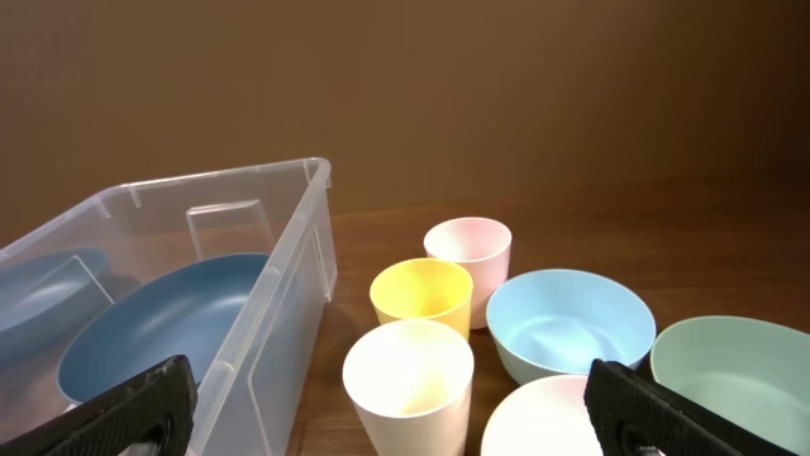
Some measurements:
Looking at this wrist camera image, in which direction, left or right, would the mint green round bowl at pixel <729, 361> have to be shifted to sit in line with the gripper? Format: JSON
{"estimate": "left"}
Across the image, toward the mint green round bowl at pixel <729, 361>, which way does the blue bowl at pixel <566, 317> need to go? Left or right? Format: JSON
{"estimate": "right"}
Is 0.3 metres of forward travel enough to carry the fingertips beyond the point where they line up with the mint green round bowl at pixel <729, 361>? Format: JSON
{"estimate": true}
